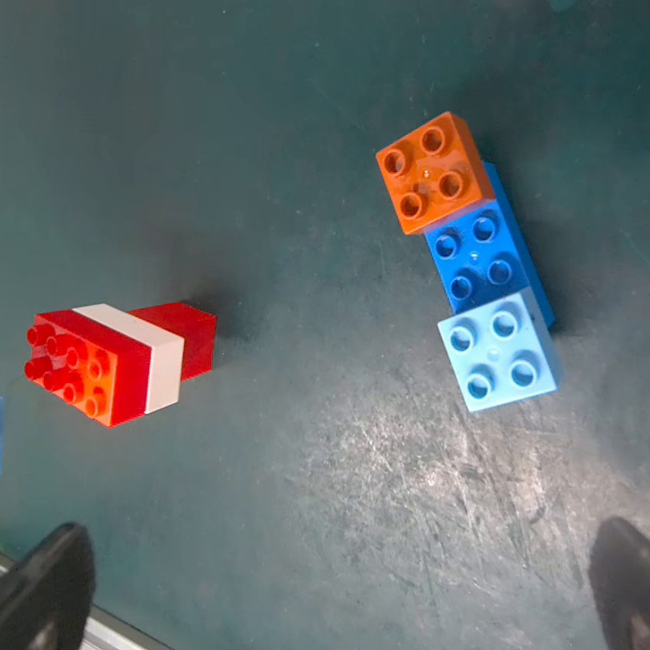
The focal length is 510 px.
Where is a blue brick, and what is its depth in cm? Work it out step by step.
Position in the image: (498, 344)
Edge pixels: (454, 371), (548, 336)
Span in pixels = √((548 − 454)² + (371 − 336)²) = 100 px
Actual span ≈ 3.3 cm
Distance = focal length × actual span ÷ span in pixels = 510 × 3.3 ÷ 100 = 16.8 cm
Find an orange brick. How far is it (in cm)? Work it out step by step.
Position in the image: (432, 170)
Edge pixels: (388, 191), (478, 154)
Span in pixels = √((478 − 388)² + (191 − 154)²) = 97 px
Actual span ≈ 3.4 cm
Distance = focal length × actual span ÷ span in pixels = 510 × 3.4 ÷ 97 = 17.9 cm
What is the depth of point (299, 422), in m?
0.270
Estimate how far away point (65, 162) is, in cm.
35.9
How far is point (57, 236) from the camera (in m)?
0.368
